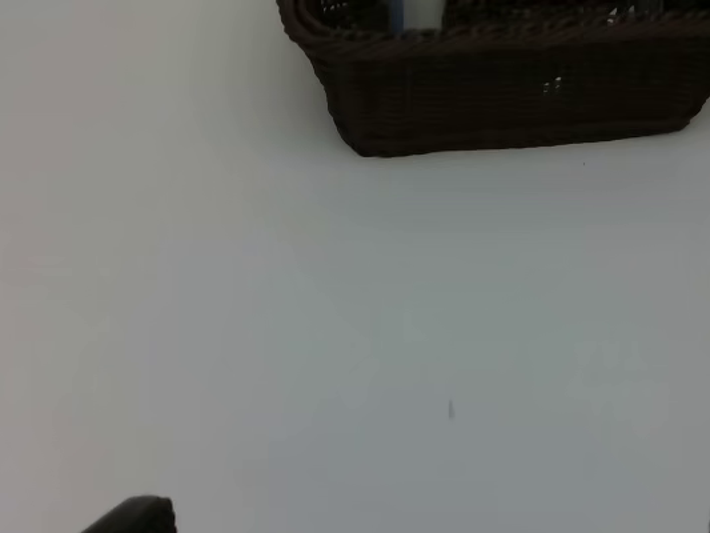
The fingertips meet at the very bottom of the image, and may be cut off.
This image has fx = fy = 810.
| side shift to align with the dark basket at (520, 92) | 0.060 meters right. |
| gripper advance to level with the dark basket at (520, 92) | 0.409 meters. |
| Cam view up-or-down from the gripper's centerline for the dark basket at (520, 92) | Up. |
